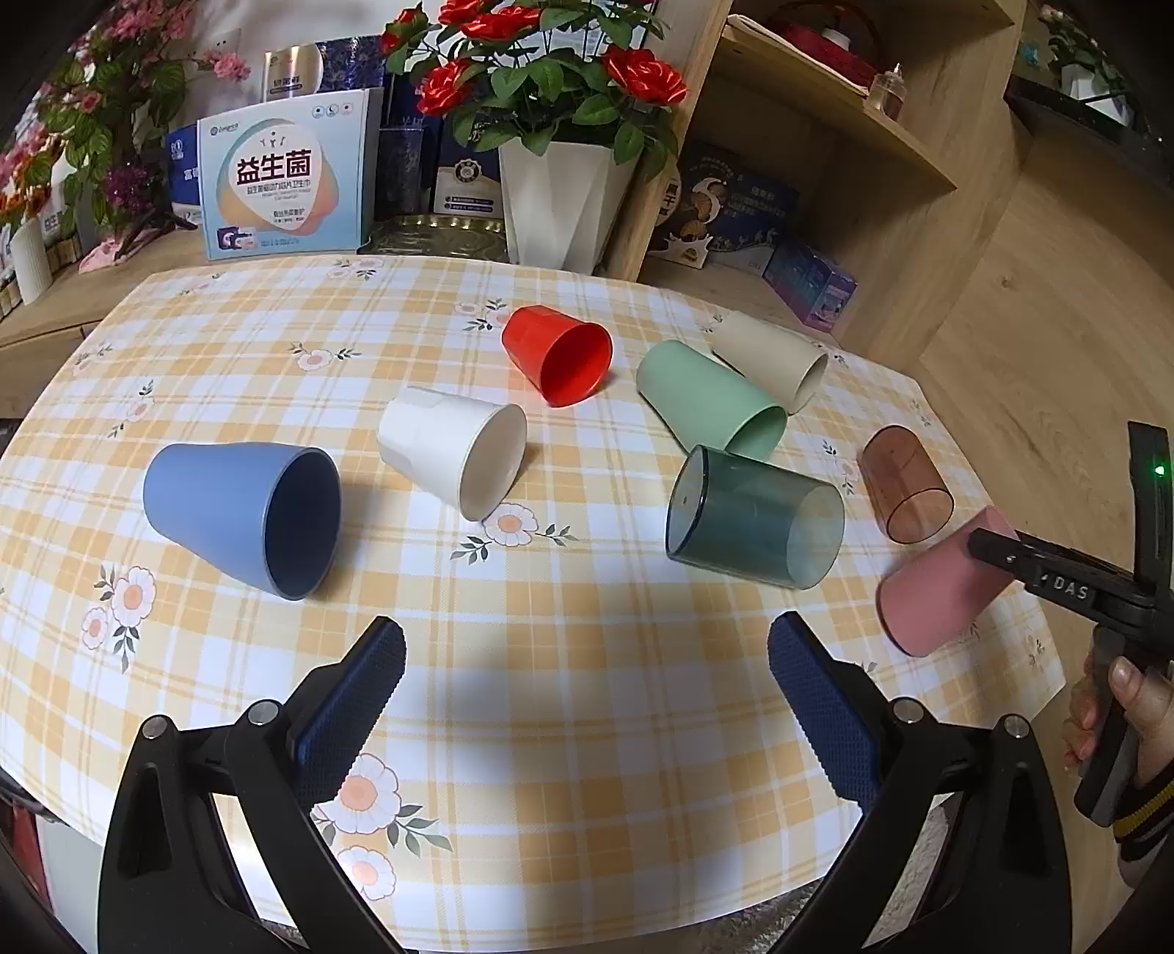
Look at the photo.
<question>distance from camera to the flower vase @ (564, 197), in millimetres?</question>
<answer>~418 millimetres.</answer>
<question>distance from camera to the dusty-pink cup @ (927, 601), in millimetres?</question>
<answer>~224 millimetres.</answer>
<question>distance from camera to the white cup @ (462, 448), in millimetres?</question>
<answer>~201 millimetres.</answer>
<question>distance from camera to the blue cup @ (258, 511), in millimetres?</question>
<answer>~139 millimetres.</answer>
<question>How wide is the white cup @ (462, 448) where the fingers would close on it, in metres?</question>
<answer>~0.052 metres.</answer>
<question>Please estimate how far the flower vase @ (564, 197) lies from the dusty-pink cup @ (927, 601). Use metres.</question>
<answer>~0.498 metres.</answer>
